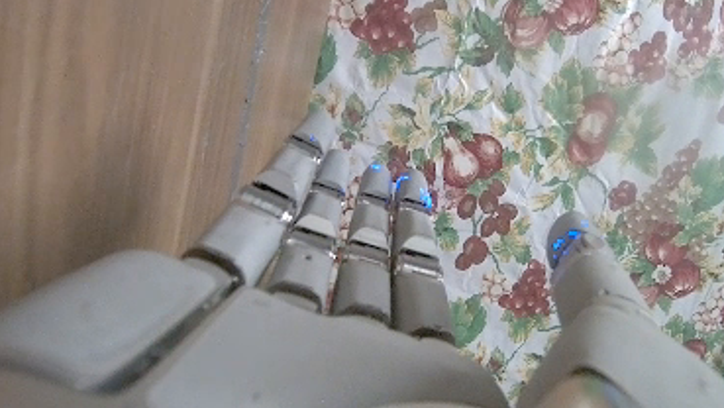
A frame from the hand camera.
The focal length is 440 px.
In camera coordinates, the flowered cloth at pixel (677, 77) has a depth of 22 in.
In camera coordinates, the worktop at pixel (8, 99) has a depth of 5 in.
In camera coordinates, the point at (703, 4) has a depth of 21 in.
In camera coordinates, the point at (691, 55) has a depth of 21 in.
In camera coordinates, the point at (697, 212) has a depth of 23 in.
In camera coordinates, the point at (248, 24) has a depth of 12 in.
